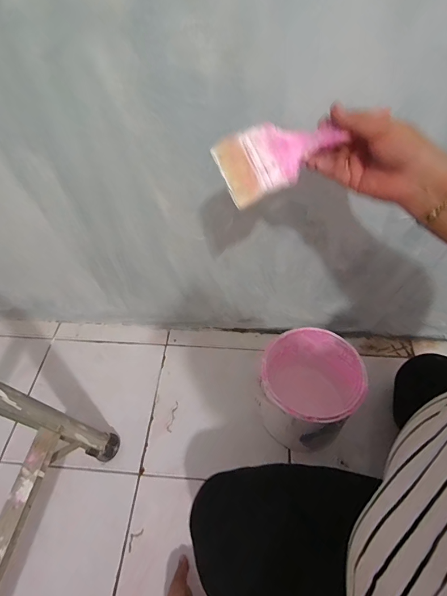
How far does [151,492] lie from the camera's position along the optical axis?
68.3 cm

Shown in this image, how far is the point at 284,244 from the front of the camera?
66.3cm

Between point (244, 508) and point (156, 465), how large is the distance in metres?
0.27

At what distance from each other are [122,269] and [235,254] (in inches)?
9.80

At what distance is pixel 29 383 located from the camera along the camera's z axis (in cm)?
81.1

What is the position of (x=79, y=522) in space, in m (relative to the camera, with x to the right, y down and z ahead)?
(-0.265, 0.414, 0.656)

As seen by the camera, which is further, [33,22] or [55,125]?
[55,125]

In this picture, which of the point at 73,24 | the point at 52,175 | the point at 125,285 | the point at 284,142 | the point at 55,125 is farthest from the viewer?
the point at 125,285

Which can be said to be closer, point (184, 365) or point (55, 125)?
point (55, 125)

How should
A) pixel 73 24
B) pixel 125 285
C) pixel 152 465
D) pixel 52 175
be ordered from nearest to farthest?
pixel 73 24, pixel 52 175, pixel 152 465, pixel 125 285

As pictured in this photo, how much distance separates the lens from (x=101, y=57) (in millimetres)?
446

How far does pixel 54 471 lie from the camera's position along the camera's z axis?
0.70 m

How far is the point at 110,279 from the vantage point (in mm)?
799

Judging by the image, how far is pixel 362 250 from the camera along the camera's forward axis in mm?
655

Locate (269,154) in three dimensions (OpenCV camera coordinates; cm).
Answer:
(4.9, -15.0, 37.3)

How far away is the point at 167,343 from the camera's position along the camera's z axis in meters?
0.89

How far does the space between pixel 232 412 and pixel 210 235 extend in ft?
1.27

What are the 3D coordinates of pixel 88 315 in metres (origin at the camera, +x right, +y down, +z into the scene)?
(-0.349, 0.045, 0.917)

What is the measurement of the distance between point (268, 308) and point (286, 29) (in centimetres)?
53.2

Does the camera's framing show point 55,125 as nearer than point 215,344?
Yes

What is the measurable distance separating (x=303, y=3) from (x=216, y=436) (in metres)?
0.72

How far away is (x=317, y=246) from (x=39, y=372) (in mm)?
684

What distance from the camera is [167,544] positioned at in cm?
63.7
